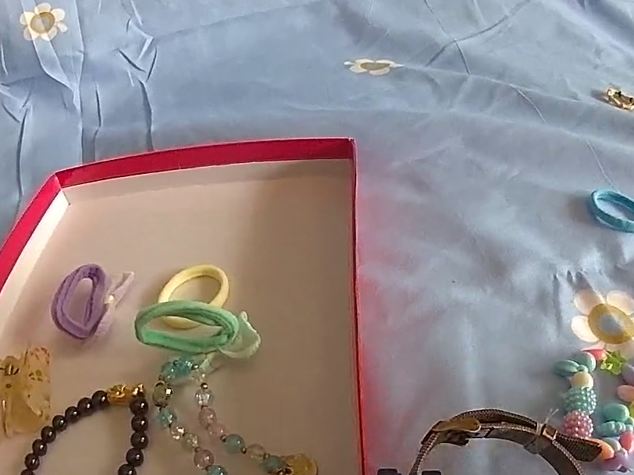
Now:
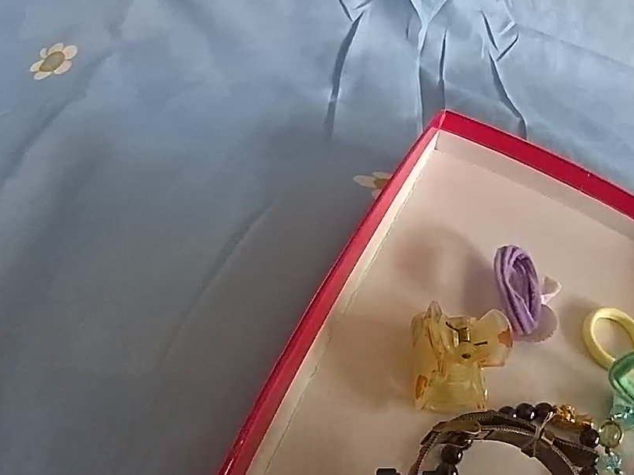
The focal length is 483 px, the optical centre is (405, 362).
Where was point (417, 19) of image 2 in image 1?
[67, 89]
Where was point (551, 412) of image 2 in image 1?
[104, 396]
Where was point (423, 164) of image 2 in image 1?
[52, 226]
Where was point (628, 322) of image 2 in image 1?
[213, 271]
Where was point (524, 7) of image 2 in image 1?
[156, 19]
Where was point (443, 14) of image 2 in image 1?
[86, 72]
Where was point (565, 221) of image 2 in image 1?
[171, 205]
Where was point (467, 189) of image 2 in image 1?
[84, 227]
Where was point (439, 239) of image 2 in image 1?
[49, 289]
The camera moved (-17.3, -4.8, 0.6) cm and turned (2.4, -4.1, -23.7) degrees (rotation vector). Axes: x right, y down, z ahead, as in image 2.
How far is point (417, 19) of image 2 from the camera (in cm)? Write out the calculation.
Same point in image 1: (67, 89)
Lens distortion: too large to triangulate
Depth ≈ 32.9 cm
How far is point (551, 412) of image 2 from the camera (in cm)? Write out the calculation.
Same point in image 1: (104, 396)
Lens distortion: too large to triangulate
Depth ≈ 18.5 cm
